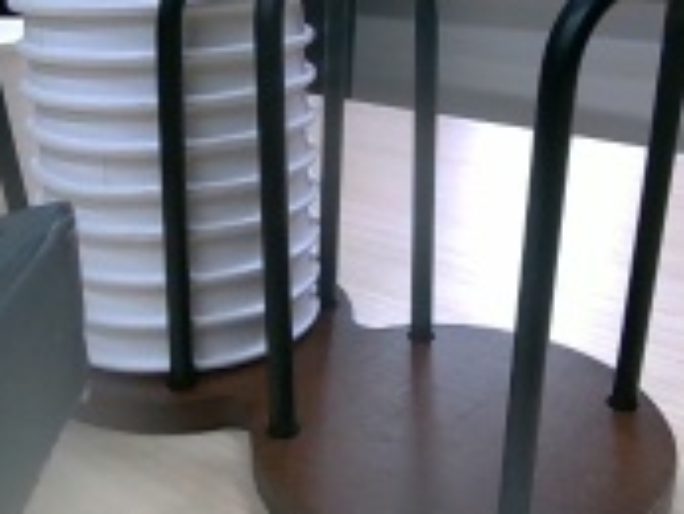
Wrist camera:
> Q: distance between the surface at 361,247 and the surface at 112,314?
I get 15.1 cm.
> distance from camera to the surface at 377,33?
Maybe 177.8 cm.
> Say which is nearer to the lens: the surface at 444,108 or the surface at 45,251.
I'd say the surface at 45,251.
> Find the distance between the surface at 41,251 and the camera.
Estimated at 8.9 cm.
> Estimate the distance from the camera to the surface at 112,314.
About 24.1 cm.
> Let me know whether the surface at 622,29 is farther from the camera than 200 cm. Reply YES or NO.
NO.
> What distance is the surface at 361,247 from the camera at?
I'd say 37.1 cm.
